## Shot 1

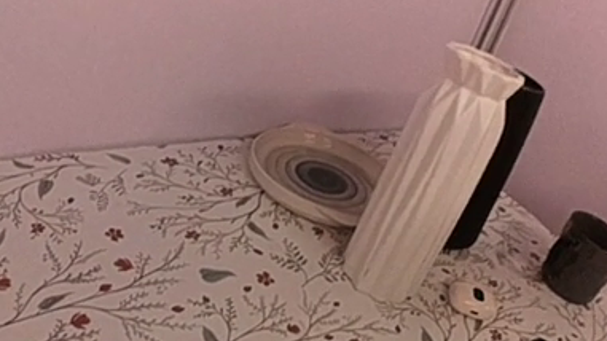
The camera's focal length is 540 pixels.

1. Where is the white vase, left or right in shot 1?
right
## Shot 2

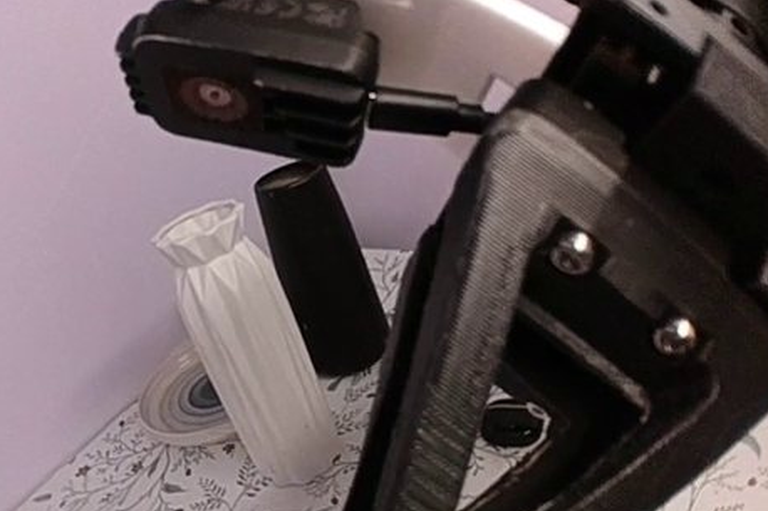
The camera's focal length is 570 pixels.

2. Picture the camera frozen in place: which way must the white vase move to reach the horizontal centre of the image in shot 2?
right
